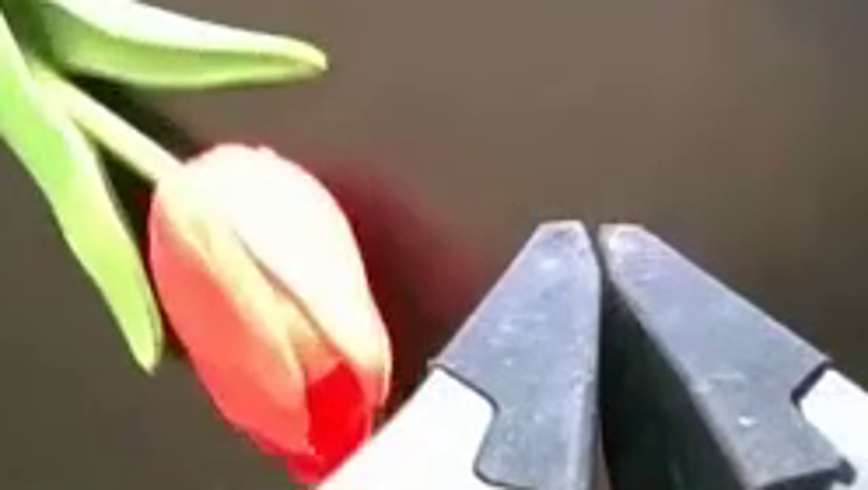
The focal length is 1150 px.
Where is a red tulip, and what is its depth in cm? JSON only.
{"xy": [253, 250], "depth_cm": 16.1}
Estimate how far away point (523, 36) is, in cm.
18.1
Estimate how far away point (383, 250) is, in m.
0.183
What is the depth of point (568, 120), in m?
0.177
